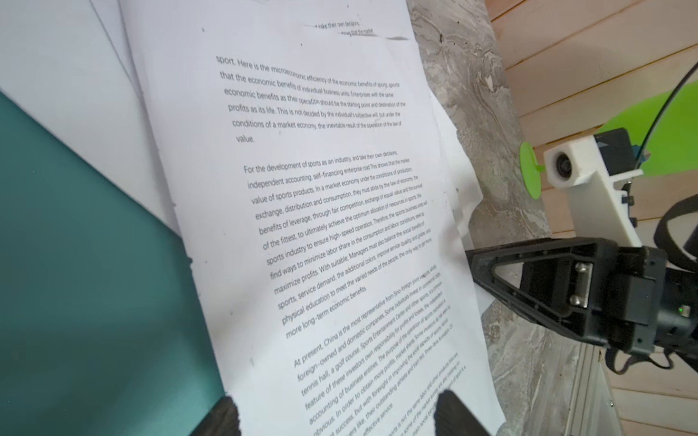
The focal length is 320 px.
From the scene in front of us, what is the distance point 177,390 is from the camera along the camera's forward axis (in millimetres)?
111

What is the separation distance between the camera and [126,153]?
112 mm

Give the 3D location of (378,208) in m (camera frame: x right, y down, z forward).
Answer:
(0.018, -0.005, 0.204)

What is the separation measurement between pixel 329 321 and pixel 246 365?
47 millimetres

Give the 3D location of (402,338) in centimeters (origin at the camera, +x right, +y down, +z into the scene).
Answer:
(3.3, 7.2, 20.1)

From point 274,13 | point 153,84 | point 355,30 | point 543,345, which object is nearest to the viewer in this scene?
point 153,84

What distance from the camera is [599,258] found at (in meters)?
0.220

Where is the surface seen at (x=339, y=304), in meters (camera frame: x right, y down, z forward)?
(-0.005, 0.044, 0.169)

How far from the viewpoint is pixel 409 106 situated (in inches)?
9.84

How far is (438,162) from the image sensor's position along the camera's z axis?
0.267m

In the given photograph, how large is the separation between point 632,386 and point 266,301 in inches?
27.68

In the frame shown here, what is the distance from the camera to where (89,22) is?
110 millimetres

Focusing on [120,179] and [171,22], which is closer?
[120,179]

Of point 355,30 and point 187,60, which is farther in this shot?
point 355,30

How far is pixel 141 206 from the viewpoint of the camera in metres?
0.113

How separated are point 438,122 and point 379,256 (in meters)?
0.139

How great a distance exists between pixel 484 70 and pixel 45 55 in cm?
40.2

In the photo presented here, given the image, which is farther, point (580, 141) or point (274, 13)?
point (580, 141)

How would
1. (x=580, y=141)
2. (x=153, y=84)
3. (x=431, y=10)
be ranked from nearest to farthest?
(x=153, y=84) < (x=580, y=141) < (x=431, y=10)

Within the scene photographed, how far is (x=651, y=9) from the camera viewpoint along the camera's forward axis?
15.50 inches

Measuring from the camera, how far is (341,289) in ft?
0.564

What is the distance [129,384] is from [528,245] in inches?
9.76

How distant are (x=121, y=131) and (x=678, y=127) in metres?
0.458
